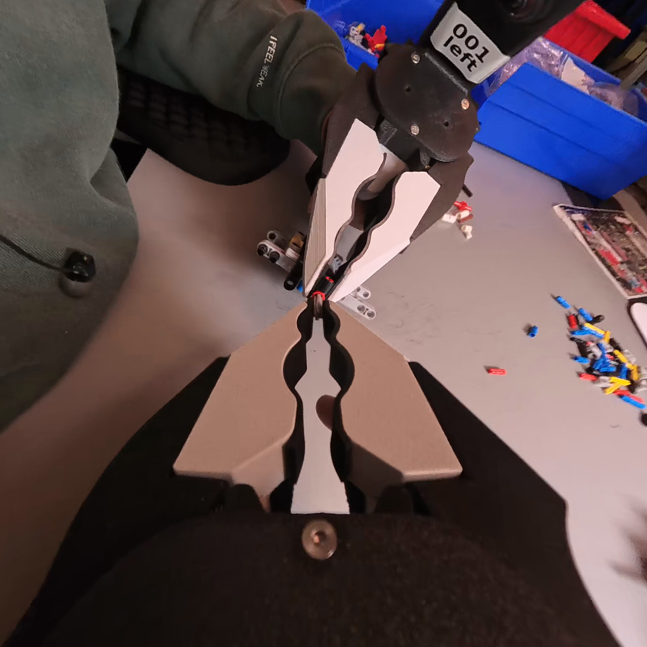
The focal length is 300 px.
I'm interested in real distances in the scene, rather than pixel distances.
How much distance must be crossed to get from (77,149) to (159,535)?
0.620ft

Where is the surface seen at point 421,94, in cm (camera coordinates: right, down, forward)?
(5.7, -13.4, 17.8)

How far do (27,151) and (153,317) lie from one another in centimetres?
9.4

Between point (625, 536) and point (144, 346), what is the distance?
1.152 ft

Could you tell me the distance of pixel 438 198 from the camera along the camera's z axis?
0.184 metres

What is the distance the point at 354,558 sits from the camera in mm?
46

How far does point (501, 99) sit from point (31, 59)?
51.5 cm

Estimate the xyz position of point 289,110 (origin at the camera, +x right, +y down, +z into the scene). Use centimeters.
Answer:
(-2.9, -18.1, 25.8)

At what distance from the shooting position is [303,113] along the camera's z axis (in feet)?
0.834

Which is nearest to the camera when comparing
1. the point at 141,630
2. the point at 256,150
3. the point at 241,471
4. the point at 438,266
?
the point at 141,630

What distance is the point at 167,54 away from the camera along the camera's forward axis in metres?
0.256

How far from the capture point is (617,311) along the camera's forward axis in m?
0.356

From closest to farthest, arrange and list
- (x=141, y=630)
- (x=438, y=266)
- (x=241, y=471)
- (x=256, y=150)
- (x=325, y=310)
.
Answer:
(x=141, y=630) → (x=241, y=471) → (x=325, y=310) → (x=256, y=150) → (x=438, y=266)

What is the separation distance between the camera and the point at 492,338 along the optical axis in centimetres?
27.1

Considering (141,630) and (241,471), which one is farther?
(241,471)

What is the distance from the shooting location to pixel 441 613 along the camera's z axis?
0.135 feet

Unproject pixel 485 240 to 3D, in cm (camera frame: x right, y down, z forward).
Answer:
(18.7, -9.5, 34.7)

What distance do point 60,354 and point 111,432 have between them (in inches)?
1.89

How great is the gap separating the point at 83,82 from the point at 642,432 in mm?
476

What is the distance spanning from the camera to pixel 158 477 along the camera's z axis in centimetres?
6.1

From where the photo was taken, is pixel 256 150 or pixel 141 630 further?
pixel 256 150

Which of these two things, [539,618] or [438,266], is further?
[438,266]

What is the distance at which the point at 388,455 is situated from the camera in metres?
0.066
